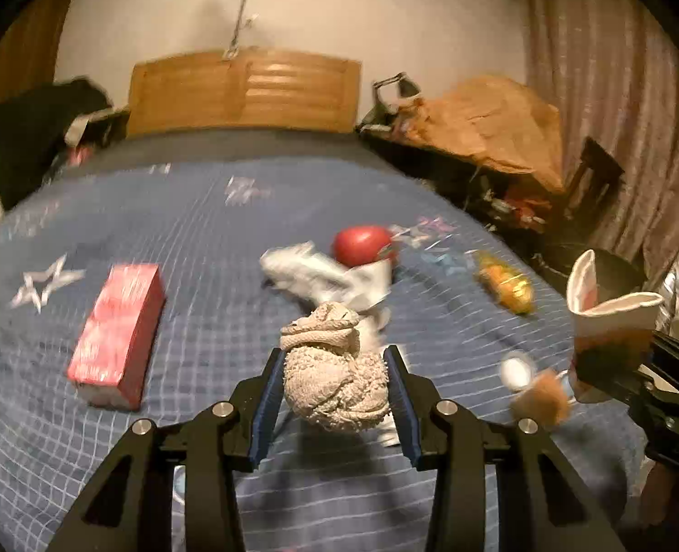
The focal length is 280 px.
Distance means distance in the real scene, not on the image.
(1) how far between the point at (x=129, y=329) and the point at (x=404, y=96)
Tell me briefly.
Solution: Somewhere around 1588 mm.
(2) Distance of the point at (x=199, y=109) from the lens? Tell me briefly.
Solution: About 1291 mm.
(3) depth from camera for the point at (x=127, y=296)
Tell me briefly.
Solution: Approximately 187 mm.
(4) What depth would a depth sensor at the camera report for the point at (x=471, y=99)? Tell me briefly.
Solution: Maybe 1364 mm.
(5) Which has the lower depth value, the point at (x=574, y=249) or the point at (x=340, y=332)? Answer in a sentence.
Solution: The point at (x=340, y=332) is closer to the camera.
